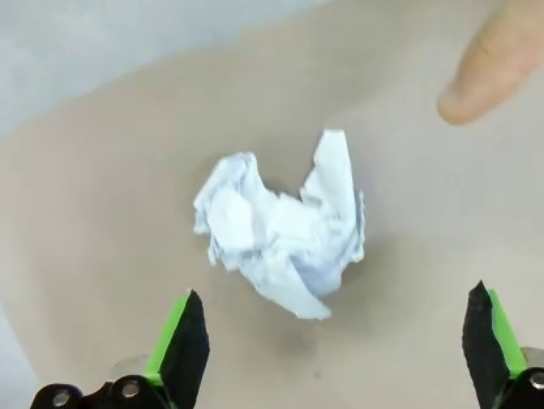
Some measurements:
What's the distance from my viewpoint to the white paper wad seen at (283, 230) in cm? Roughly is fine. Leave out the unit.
15
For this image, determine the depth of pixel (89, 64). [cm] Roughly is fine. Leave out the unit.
104
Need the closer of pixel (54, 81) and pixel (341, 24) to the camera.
pixel (341, 24)
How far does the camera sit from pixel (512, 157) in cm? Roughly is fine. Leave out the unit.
18
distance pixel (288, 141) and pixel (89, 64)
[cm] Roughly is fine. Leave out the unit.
101
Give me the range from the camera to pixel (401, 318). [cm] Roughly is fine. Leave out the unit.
20
